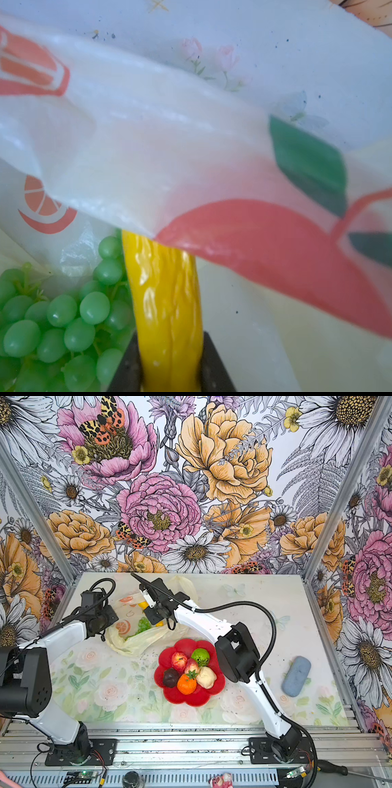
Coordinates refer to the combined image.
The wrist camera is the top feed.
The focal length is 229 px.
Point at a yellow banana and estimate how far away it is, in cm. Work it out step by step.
Pixel: (165, 292)
Edges: (135, 321), (202, 314)
Size in pixels = √((202 − 135)² + (321 − 314)²) = 67 px
Physical size ≈ 2.1 cm
Depth = focal length × physical size / size in pixels = 229 × 2.1 / 67 = 7.2 cm
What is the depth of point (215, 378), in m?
0.067
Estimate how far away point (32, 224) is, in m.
0.187
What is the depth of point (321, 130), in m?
0.217
